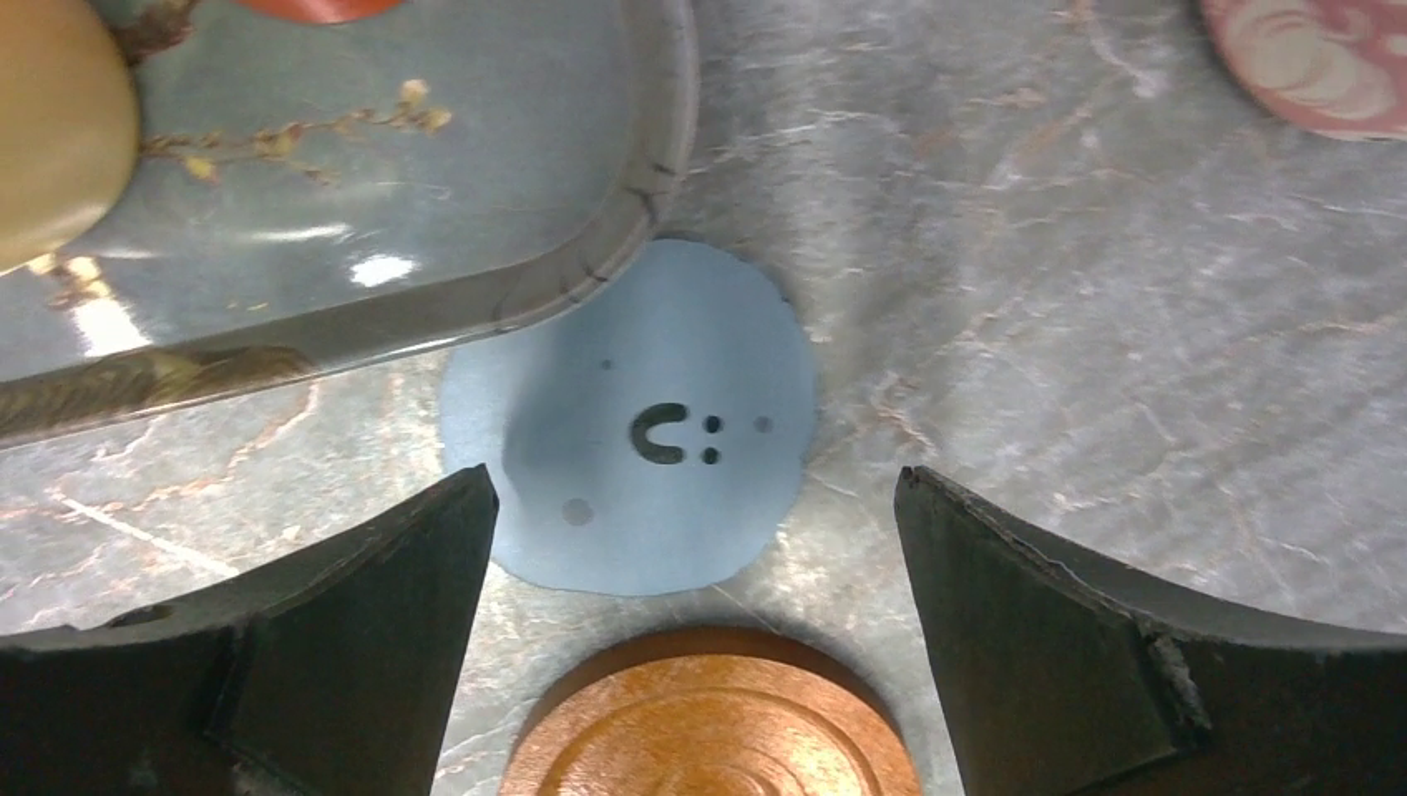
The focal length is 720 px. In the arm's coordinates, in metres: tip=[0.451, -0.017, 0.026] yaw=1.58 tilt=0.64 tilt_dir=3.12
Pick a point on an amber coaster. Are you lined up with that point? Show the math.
Amber coaster: at (705, 712)
Spot straight below the gripper: (691, 456)
Error right in the picture ≈ 0.003 m
Error up in the picture ≈ -0.062 m
Picture right, in the arm's axes = (cos(yaw), sin(yaw)) = (cos(1.58), sin(1.58)) = (-0.009, 1.000)
Picture up, in the arm's axes = (-sin(yaw), cos(yaw)) = (-1.000, -0.009)
Move = error right · picture right + error up · picture up = 0.003 · (-0.009, 1.000) + (-0.062) · (-1.000, -0.009) = (0.062, 0.004) m
Goal = tip + move = (0.451, -0.017) + (0.062, 0.004) = (0.513, -0.013) m
Length of the move = √(0.062² + 0.004²) = 0.062 m
Lined up (within 0.02 m)? 0.062 ≥ 0.02, so no
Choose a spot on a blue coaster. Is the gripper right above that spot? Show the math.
Blue coaster: at (632, 410)
Spot straight below the gripper: (691, 456)
Error right in the picture ≈ -0.013 m
Error up in the picture ≈ 0.011 m
Picture right, in the arm's axes = (cos(yaw), sin(yaw)) = (cos(1.58), sin(1.58)) = (-0.009, 1.000)
Picture up, in the arm's axes = (-sin(yaw), cos(yaw)) = (-1.000, -0.009)
Move = error right · picture right + error up · picture up = -0.013 · (-0.009, 1.000) + 0.011 · (-1.000, -0.009) = (-0.011, -0.013) m
Goal = tip + move = (0.451, -0.017) + (-0.011, -0.013) = (0.440, -0.030) m
Length of the move = √((-0.011)² + (-0.013)²) = 0.017 m
Lined up (within 0.02 m)? 0.017 < 0.02, so yes
